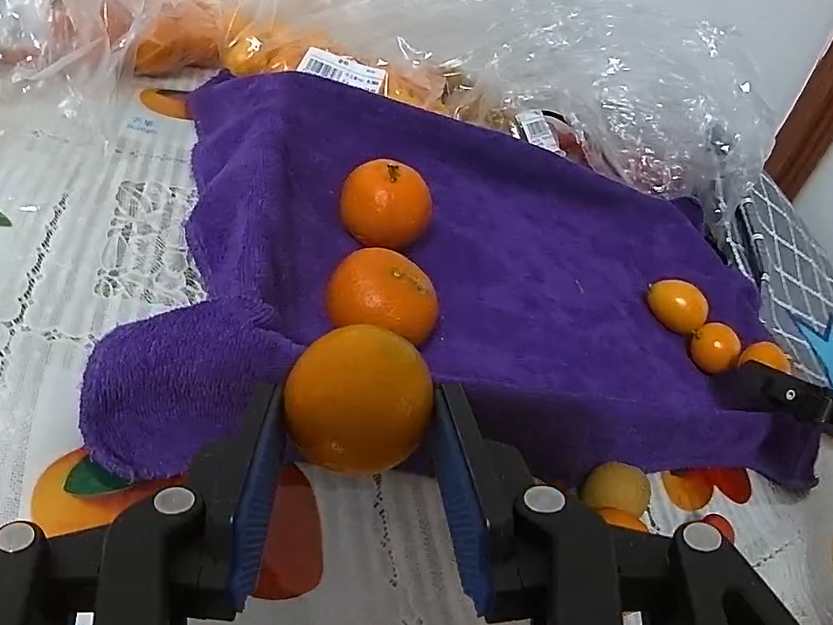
From the camera's point of view, which is nearer: the orange at (x=357, y=394) or the purple cloth?
the orange
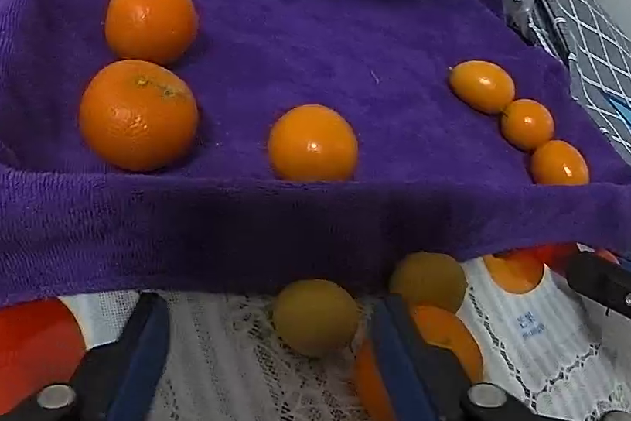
From the camera's point of view, which is nearer: the yellow-green fruit at (x=315, y=314) or the purple towel?
the purple towel
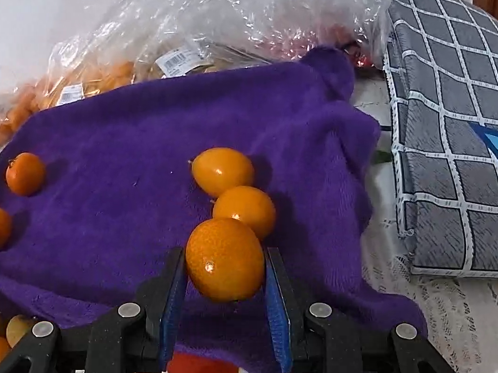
From the camera's point of view, which is nearer: the orange at (x=222, y=251) or the purple towel?
the orange
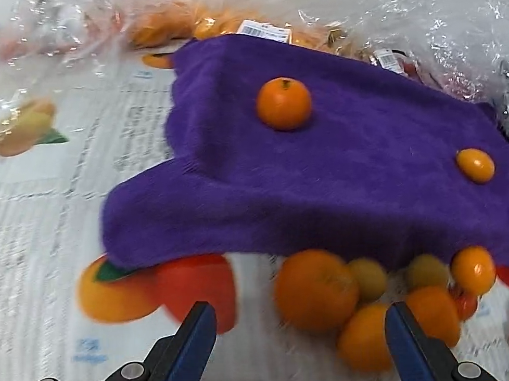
From the camera's point of view, which is nearer: the purple cloth or the large orange at (x=314, y=290)?
the large orange
